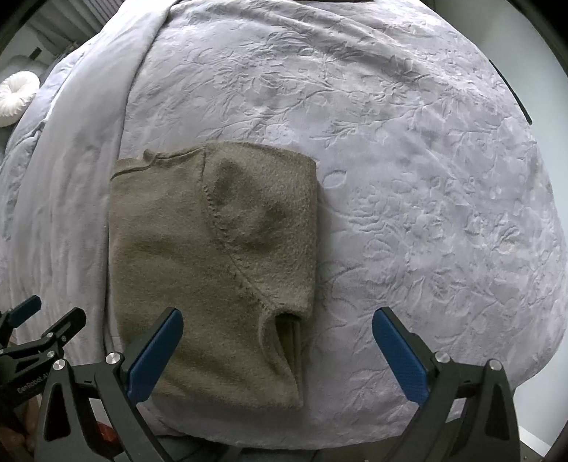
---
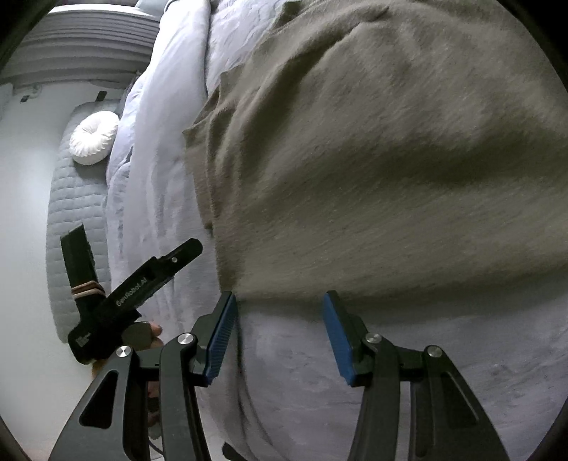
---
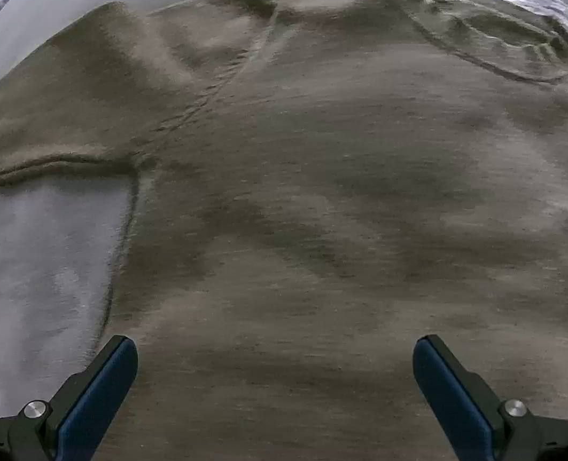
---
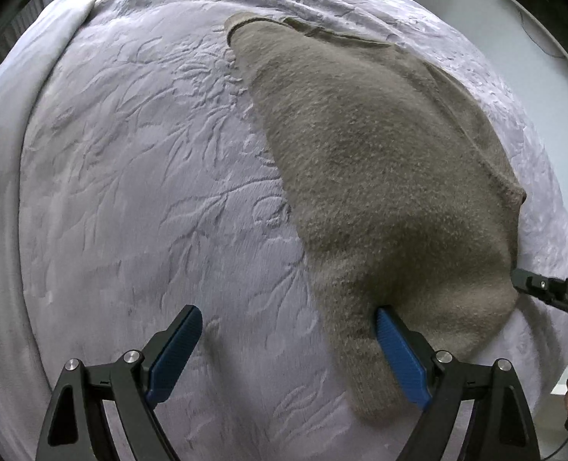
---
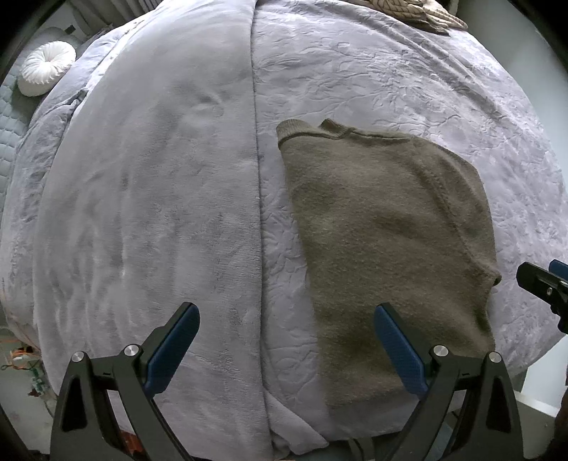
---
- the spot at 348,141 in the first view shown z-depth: 23 cm
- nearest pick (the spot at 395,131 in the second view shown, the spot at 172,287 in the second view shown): the spot at 395,131 in the second view shown
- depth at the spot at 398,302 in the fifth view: 16 cm
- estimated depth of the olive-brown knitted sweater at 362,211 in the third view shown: 16 cm
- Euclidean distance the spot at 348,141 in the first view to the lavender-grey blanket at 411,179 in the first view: 8 cm
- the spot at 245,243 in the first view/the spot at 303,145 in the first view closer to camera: the spot at 245,243 in the first view
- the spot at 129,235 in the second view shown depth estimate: 47 cm
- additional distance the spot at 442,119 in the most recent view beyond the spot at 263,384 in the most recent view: 5 cm
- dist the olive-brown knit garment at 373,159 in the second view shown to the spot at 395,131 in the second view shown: 2 cm
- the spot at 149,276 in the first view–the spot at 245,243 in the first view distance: 10 cm
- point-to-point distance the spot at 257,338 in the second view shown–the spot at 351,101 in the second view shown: 21 cm
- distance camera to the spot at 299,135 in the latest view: 21 cm
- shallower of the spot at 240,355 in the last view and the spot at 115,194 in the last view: the spot at 240,355 in the last view
